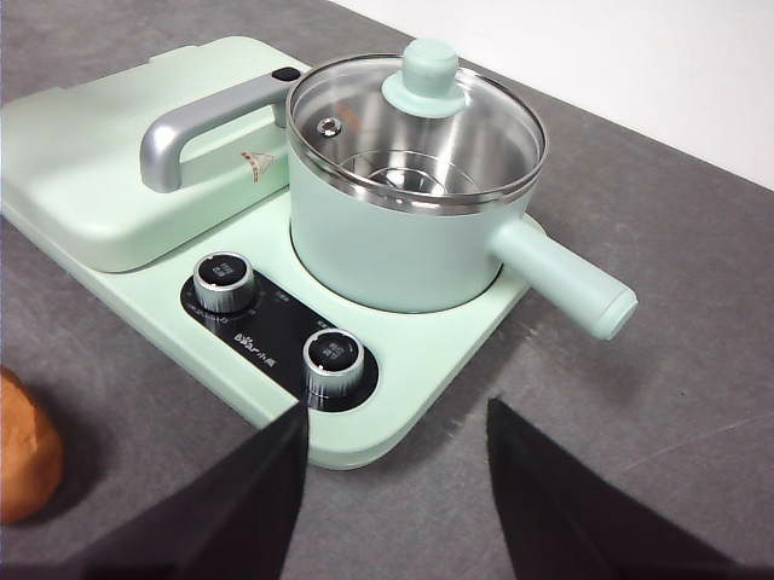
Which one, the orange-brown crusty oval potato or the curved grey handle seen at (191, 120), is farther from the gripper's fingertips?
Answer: the curved grey handle
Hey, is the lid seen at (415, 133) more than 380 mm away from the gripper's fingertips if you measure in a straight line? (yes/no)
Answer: no
